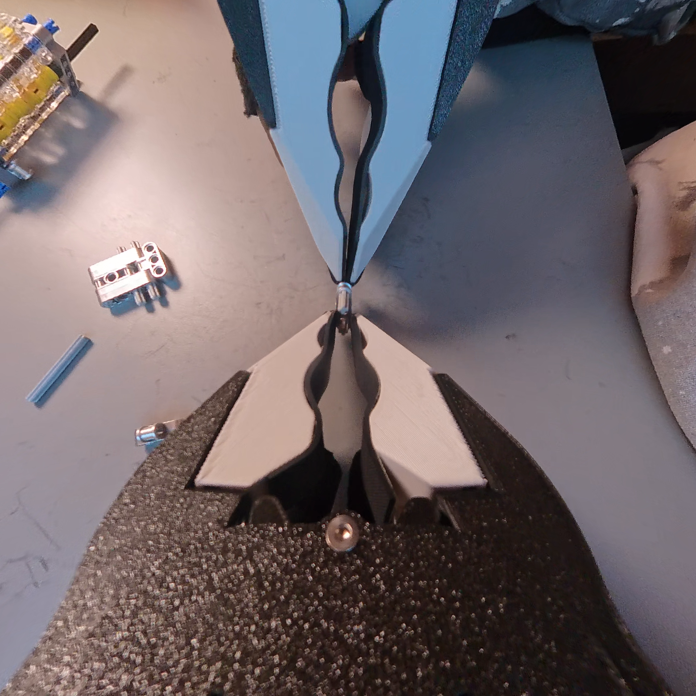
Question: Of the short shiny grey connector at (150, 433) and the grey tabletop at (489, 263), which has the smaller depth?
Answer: Pretty sure it's the short shiny grey connector.

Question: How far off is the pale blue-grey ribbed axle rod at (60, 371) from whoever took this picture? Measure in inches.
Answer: The depth is 6.0 in.

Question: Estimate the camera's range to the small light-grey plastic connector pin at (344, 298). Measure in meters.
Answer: The small light-grey plastic connector pin at (344, 298) sits about 0.143 m away.

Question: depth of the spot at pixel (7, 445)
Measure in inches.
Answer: The spot at pixel (7, 445) sits about 5.7 in away.

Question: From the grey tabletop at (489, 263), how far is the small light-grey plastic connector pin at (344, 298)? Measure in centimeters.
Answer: Straight line: 9.5 cm.

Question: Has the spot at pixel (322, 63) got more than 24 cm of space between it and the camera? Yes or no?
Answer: No.

